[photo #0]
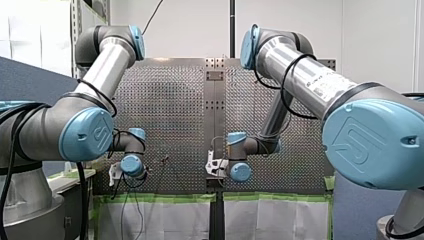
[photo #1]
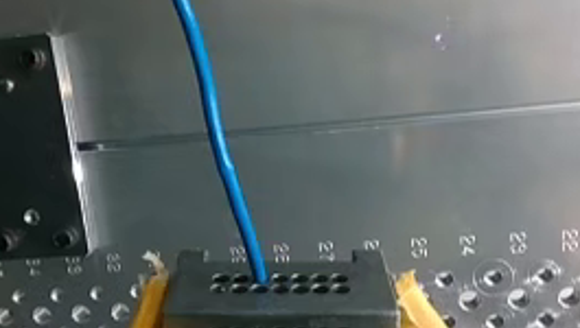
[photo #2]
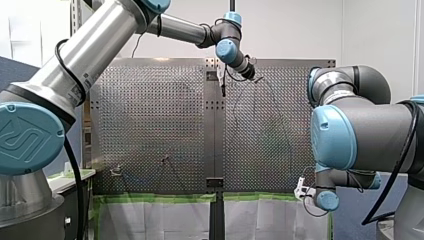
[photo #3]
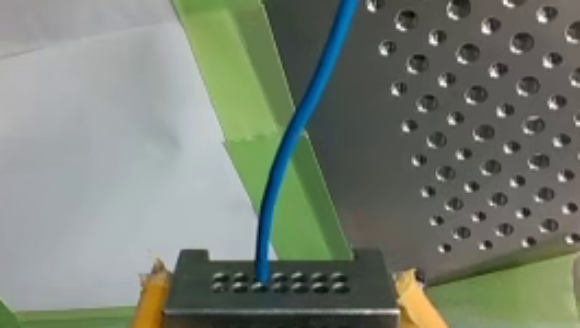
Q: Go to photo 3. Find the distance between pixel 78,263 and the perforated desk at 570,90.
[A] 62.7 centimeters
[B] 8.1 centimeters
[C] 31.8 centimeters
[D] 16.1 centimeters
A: C
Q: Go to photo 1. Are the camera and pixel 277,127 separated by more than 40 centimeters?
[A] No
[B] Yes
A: A
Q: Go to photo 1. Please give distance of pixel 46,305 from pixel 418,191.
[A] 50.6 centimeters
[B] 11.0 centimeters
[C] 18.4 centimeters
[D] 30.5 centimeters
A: C
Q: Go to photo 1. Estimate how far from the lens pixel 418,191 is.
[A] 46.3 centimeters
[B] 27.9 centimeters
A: B
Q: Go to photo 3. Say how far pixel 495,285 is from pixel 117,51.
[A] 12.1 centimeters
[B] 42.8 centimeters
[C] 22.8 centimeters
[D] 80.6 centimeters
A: C
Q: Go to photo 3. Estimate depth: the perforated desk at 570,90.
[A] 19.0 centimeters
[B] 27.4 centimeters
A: B
